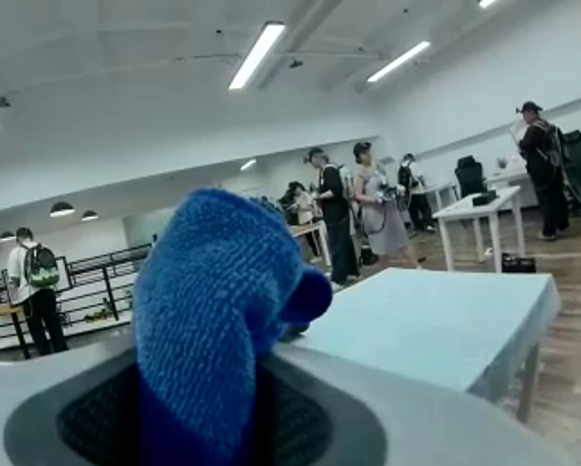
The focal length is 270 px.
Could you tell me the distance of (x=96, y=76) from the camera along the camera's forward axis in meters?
2.638

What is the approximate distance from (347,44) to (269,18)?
1592mm

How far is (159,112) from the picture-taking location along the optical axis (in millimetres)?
3505

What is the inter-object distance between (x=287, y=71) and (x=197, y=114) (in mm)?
1743

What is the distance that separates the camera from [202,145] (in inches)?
154.98

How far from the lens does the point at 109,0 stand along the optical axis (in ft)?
5.525

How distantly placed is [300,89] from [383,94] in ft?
6.123

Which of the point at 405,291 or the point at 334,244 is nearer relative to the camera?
the point at 405,291

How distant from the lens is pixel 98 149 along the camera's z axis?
9.984ft

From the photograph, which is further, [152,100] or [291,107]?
[291,107]

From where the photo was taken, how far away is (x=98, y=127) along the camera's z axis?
300.7cm

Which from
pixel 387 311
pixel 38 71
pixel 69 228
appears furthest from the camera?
pixel 69 228

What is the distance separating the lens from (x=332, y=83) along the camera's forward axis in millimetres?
5072

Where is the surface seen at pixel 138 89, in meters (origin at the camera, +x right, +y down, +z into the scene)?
(-2.191, -2.173, 3.273)

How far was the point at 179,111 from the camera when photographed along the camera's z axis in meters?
3.675

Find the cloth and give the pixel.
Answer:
[199,349]

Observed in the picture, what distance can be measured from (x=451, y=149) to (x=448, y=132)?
0.314 metres

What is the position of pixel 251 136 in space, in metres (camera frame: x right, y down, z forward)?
(-0.602, -1.626, 4.402)
